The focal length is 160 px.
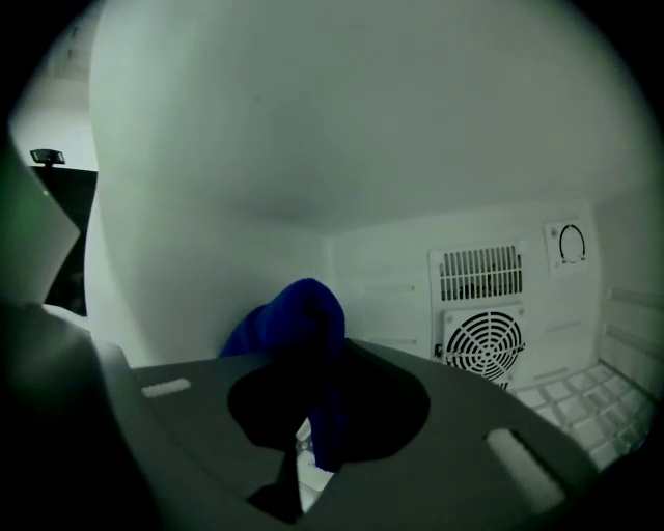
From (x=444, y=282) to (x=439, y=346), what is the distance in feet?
0.217

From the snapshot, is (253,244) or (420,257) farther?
(420,257)

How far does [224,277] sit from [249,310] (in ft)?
0.099

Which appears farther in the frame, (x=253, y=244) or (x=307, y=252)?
(x=307, y=252)

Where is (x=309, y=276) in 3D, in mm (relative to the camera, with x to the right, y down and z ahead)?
(-28, 15, 169)

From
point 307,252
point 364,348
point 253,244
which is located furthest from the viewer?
point 307,252

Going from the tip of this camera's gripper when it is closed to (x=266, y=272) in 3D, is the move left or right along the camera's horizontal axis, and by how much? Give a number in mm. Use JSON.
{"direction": "left", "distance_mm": 49}

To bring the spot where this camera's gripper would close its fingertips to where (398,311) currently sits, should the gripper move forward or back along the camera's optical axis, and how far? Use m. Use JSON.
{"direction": "forward", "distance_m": 0.047}

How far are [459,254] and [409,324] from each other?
8.6cm

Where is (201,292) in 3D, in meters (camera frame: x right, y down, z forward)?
(-0.079, 0.018, 0.076)

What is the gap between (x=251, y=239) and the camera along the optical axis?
110 millimetres

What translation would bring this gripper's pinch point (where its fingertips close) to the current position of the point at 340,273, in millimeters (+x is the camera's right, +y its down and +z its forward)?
(14, -40, 78)

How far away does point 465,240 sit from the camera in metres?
0.125

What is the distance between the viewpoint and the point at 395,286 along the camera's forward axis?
0.157 m

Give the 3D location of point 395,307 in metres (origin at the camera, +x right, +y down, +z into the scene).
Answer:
(0.064, 0.048, 0.156)

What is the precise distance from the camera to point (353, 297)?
0.177 m

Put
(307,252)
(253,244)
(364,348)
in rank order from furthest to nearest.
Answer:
1. (307,252)
2. (253,244)
3. (364,348)

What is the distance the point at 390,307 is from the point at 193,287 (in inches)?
6.63

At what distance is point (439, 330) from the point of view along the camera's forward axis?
0.133m

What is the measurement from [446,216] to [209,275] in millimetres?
199

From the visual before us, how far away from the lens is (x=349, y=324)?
17.8cm

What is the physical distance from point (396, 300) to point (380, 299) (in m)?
0.018

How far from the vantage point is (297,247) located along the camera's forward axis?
0.156 meters

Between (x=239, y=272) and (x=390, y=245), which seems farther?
(x=390, y=245)

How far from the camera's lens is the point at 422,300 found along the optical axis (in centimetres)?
14.4

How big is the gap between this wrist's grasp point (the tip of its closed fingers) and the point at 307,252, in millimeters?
93

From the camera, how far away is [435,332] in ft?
0.442
